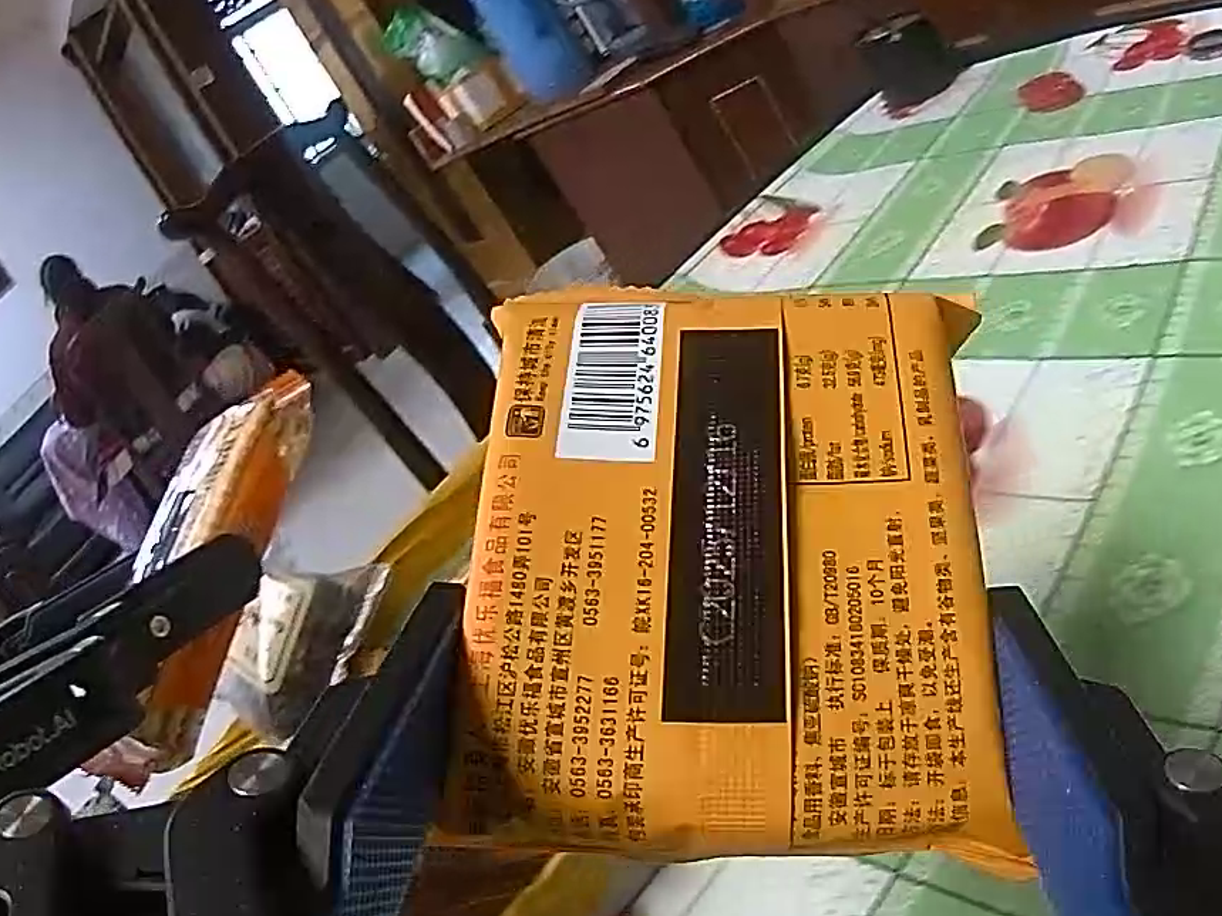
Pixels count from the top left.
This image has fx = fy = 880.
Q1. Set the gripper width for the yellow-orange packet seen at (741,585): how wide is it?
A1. I'd put it at 6.5 centimeters.

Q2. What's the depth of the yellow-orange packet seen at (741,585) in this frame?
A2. It's roughly 10.4 centimeters from the lens.

